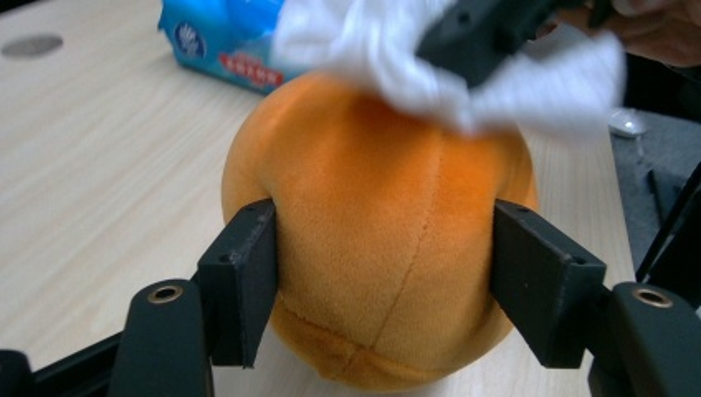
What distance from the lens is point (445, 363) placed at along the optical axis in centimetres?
8.8

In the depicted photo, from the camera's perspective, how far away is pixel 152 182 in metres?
0.230

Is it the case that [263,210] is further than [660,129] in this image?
No

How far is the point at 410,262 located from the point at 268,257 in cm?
3.3

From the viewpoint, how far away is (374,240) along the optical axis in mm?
80

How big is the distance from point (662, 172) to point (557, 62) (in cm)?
155.0

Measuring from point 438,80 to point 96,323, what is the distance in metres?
0.187

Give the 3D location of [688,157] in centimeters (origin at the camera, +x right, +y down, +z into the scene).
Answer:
(123.2, -14.9, 129.9)

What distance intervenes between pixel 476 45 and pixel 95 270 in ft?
0.681

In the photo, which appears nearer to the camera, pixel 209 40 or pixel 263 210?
pixel 263 210

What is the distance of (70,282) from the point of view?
0.182 metres

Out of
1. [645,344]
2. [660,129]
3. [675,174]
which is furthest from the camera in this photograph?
[660,129]

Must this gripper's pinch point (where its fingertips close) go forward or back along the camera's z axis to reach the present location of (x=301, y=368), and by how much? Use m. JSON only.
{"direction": "forward", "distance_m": 0.047}

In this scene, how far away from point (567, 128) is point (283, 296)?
0.080m

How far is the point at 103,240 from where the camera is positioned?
199 mm

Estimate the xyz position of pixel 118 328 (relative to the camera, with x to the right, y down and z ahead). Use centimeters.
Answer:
(-11.0, 6.1, 16.8)

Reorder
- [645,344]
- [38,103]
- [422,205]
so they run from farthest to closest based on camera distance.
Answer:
[38,103], [422,205], [645,344]

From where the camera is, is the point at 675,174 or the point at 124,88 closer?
the point at 124,88

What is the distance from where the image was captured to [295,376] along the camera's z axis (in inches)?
6.23

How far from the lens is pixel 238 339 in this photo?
0.071m

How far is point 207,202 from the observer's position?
0.725 feet

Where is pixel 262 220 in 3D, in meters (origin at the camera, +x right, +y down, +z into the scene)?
(-0.020, 0.005, 0.083)

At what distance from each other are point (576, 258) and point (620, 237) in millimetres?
197

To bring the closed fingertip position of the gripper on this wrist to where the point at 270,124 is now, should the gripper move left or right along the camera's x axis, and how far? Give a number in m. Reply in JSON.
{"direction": "left", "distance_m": 0.031}

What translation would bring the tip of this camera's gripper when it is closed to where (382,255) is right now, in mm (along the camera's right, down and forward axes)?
(-2, 5, -34)

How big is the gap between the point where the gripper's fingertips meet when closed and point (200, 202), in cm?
14.8

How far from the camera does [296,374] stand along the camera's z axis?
0.159 m
